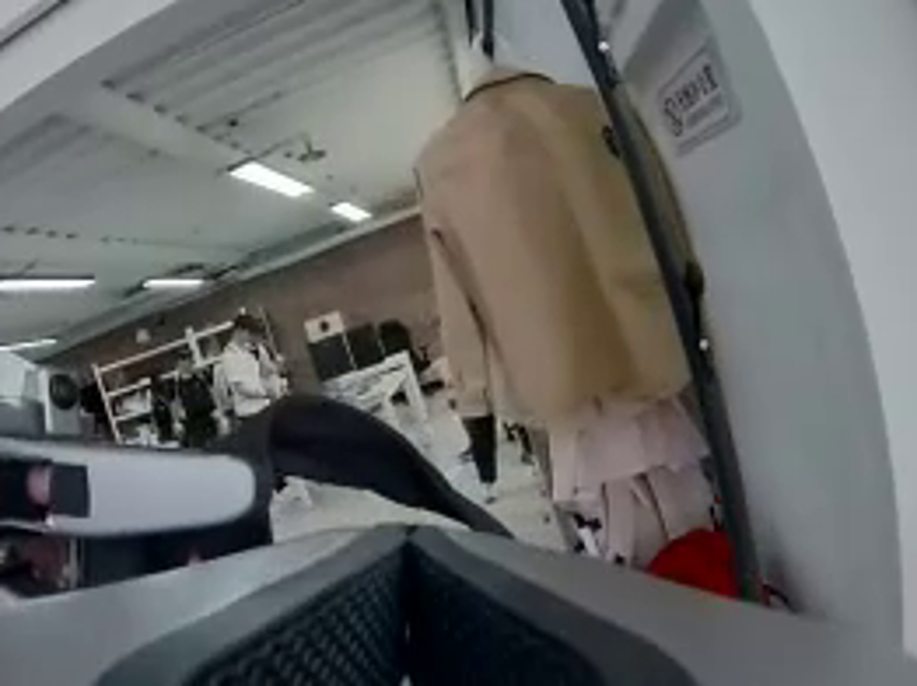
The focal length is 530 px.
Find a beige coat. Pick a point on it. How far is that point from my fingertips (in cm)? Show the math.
Where the fingertips would meet: pixel (396, 525), depth ≈ 10.7 cm
Beige coat: pixel (547, 278), depth ≈ 106.2 cm
Forward = object depth - fingertip depth = 106.2 - 10.7 = 95.5 cm
Right of the fingertips ≈ 24.8 cm
Down from the fingertips ≈ -4.9 cm
Total distance = √(forward² + right² + down²) = √(95.5² + 24.8² + (-4.9)²) = 98.8 cm
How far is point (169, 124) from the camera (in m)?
3.14
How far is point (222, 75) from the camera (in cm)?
293.9
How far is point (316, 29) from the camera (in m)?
2.84
